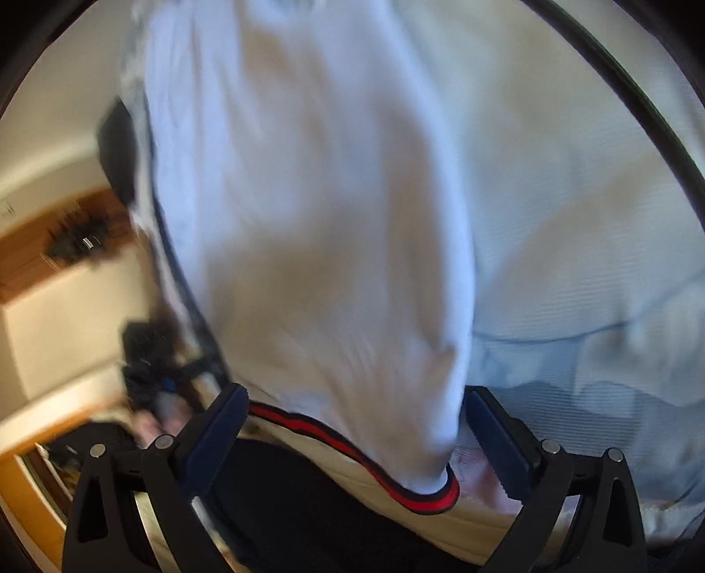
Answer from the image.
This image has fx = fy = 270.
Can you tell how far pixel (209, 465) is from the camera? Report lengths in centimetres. ~7.1 cm
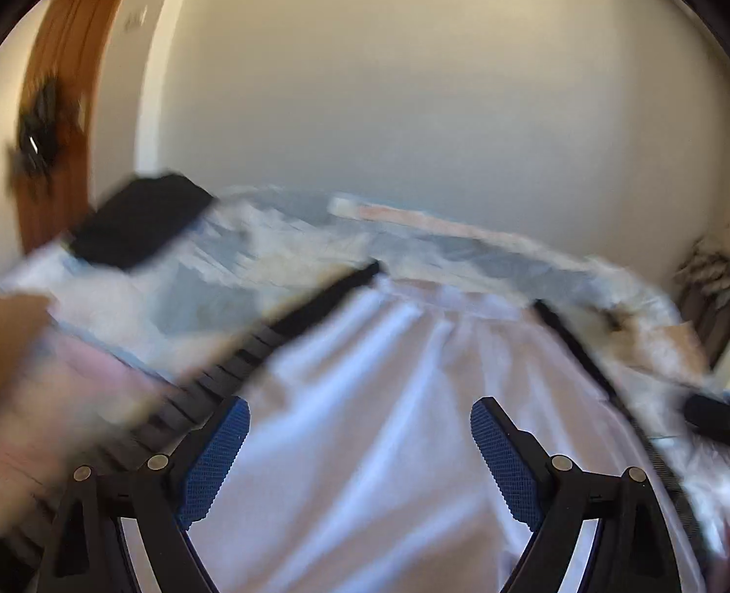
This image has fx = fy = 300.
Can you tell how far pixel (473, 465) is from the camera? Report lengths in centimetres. ~24.0 cm
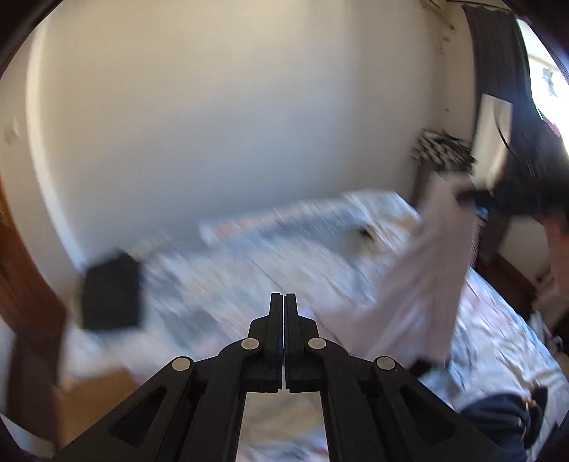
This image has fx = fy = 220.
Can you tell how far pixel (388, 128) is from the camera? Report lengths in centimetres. ~120.8 cm
